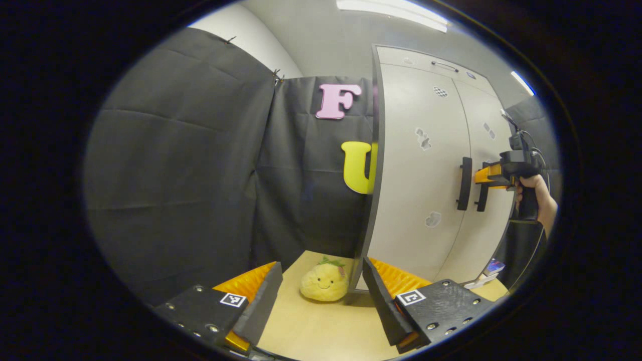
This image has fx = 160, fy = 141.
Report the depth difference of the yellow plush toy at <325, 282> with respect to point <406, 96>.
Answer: Roughly 4.6 inches farther from the camera.
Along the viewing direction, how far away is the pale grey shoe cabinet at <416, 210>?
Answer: Roughly 13.3 inches from the viewpoint.
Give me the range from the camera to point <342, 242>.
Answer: I'd estimate 34.7 inches.
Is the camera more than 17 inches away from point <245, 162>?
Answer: Yes.
